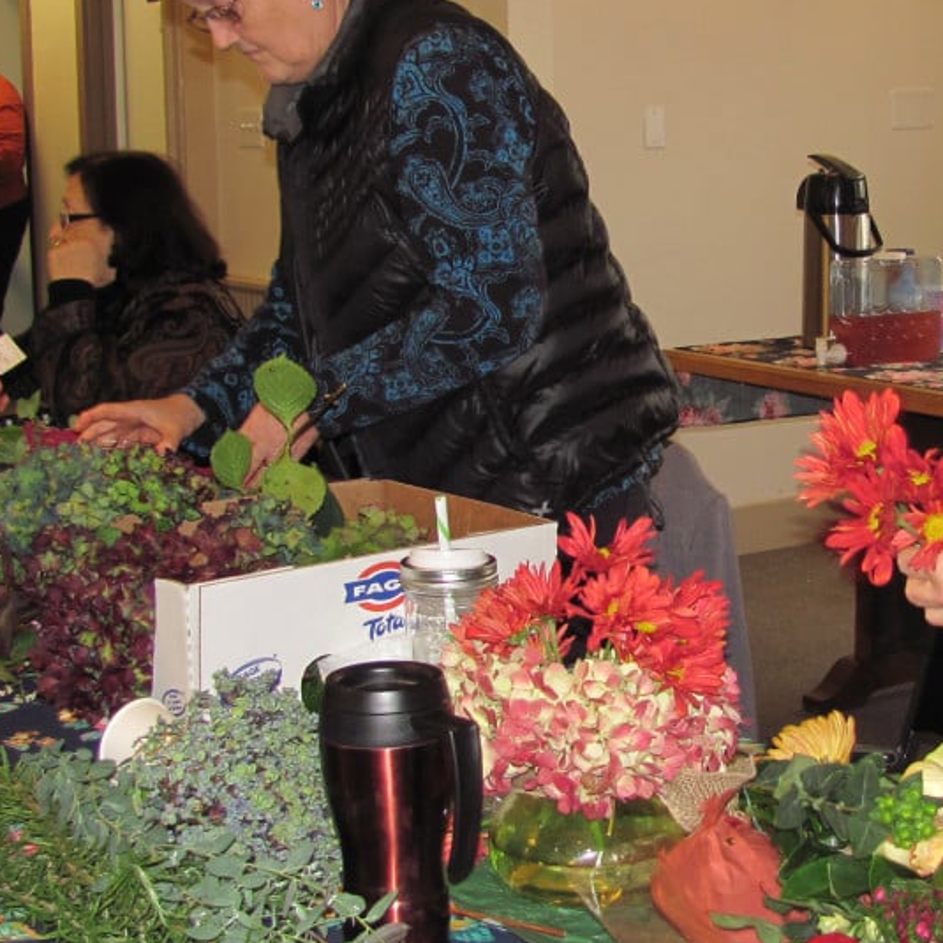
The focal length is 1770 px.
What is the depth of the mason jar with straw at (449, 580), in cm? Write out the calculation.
Edges: (444, 497), (437, 664)
Actual size ≈ 14.5 cm
Size in the image = √((444 − 437)² + (664 − 497)²) = 167 px
Distance from the camera = focal length × actual size / size in the image = 1770 × 14.5 / 167 = 153.7 cm
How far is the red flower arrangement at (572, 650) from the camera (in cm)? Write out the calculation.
Edges: (578, 518), (580, 815)
Actual size ≈ 21.8 cm
Size in the image = √((580 − 578)² + (815 − 518)²) = 297 px
Distance from the camera = focal length × actual size / size in the image = 1770 × 21.8 / 297 = 129.9 cm
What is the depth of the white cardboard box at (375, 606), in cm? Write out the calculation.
Edges: (151, 693), (500, 507)
Actual size ≈ 34.5 cm
Size in the image = √((500 − 151)² + (693 − 507)²) = 395 px
Distance from the camera = focal length × actual size / size in the image = 1770 × 34.5 / 395 = 154.6 cm
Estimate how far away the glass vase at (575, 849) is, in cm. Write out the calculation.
Edges: (489, 825), (684, 834)
Actual size ≈ 14.5 cm
Size in the image = √((684 − 489)² + (834 − 825)²) = 195 px
Distance from the camera = focal length × actual size / size in the image = 1770 × 14.5 / 195 = 131.6 cm
